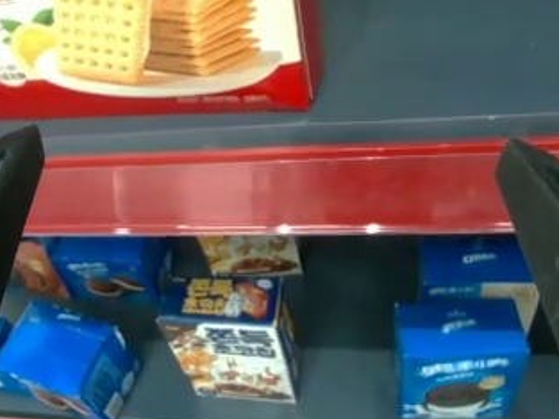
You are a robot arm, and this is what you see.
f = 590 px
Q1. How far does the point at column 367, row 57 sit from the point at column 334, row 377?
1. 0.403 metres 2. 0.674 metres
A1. 1

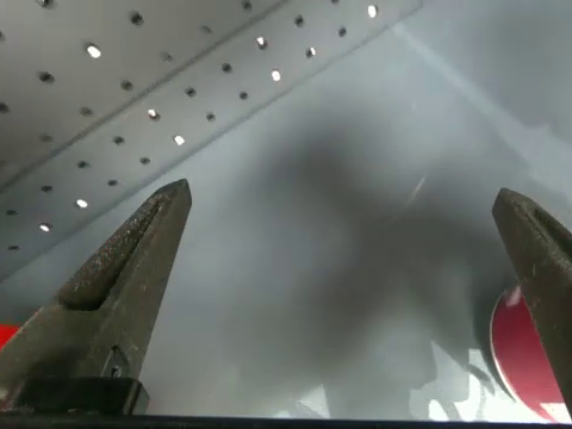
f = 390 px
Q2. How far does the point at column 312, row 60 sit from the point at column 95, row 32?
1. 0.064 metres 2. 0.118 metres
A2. 2

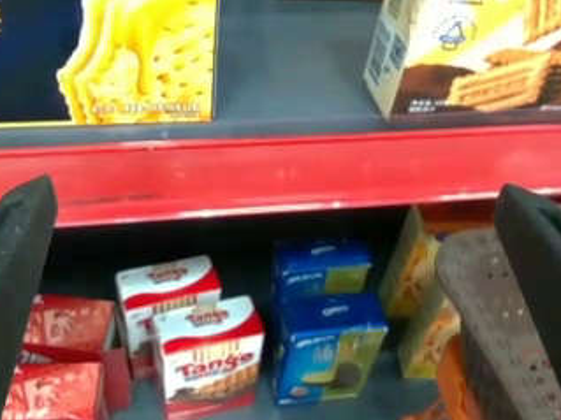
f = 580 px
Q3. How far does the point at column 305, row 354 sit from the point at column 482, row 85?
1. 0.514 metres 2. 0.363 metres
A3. 2

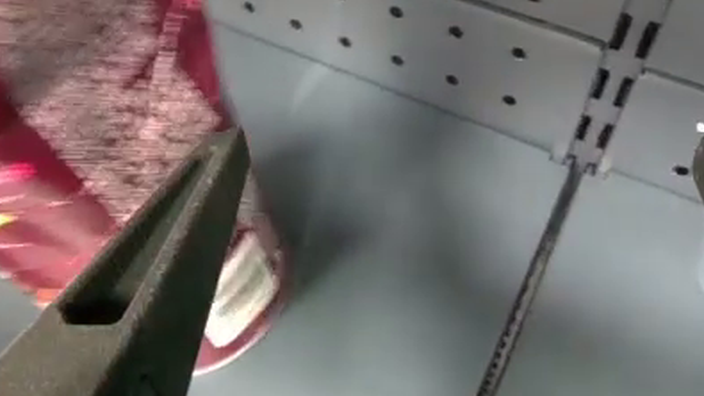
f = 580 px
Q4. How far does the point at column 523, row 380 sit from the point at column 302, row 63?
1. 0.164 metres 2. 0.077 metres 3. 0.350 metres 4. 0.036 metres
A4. 1

